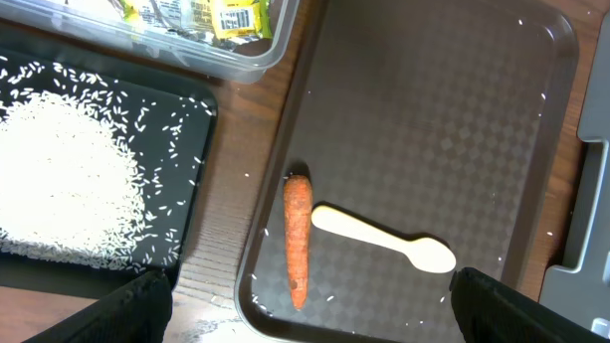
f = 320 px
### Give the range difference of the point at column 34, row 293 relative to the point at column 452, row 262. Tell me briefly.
Roughly -64 mm.

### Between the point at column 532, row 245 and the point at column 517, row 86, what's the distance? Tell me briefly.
It's about 178 mm.

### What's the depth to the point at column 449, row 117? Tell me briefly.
Close to 344 mm.

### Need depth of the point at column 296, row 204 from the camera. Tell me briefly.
290 mm, roughly.

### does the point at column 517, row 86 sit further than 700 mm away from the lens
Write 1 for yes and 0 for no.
0

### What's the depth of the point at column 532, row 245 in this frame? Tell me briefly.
About 354 mm from the camera.

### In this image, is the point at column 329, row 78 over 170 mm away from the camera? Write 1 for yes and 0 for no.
1

